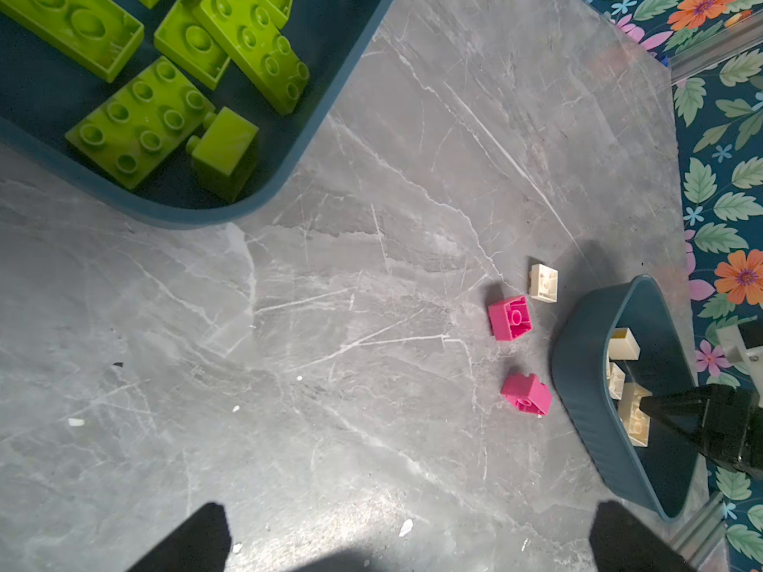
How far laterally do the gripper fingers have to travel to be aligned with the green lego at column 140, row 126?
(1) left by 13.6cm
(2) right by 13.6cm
(1) left by 13.6cm
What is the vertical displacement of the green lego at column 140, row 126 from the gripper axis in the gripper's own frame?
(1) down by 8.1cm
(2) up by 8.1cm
(2) up by 8.1cm
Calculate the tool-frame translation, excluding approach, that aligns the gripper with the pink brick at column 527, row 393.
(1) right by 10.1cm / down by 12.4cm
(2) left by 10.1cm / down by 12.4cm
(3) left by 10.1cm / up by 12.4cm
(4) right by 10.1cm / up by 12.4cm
(1) right by 10.1cm / down by 12.4cm
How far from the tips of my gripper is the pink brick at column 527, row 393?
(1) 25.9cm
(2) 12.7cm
(1) 25.9cm
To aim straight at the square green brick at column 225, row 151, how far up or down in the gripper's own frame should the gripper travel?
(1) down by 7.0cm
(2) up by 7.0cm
(2) up by 7.0cm
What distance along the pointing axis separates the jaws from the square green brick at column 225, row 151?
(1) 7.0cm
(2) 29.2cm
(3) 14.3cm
(3) 14.3cm
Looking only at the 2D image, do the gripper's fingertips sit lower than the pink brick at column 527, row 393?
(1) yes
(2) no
(1) yes
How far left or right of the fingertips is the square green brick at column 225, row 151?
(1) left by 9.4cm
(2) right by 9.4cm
(1) left by 9.4cm
